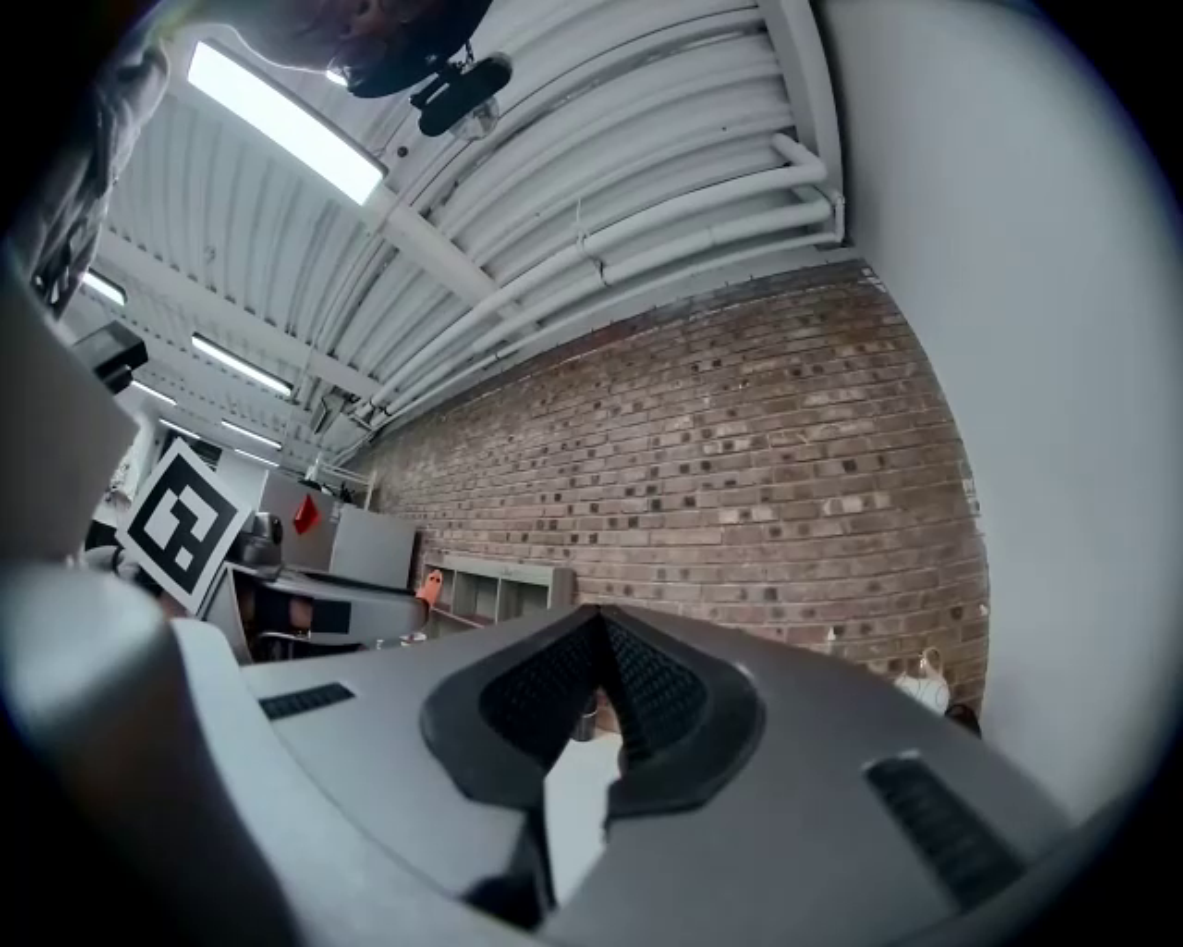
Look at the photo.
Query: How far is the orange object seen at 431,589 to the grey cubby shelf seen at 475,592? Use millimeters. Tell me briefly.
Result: Roughly 1229 millimetres in a straight line.
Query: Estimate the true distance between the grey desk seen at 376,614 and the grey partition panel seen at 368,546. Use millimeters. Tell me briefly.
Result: Roughly 1759 millimetres in a straight line.
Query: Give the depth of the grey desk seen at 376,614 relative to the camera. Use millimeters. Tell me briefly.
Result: Maybe 128 millimetres.
